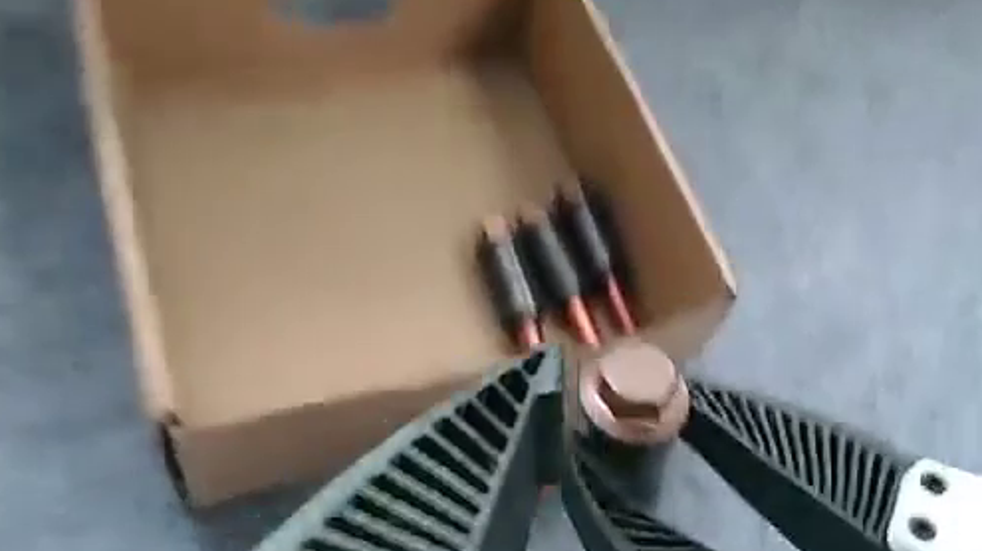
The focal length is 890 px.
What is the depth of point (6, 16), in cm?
37.4
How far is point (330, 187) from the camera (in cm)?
35.0
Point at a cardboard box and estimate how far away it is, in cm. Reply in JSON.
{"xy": [316, 113], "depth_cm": 36.8}
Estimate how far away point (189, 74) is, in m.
0.360
